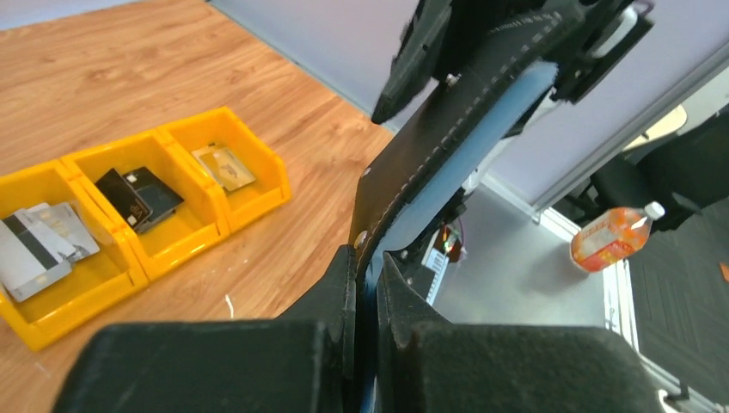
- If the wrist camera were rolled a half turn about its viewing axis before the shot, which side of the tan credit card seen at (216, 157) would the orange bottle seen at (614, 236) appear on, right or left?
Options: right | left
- left
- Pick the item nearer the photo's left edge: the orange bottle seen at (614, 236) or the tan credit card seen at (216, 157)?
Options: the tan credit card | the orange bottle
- the tan credit card
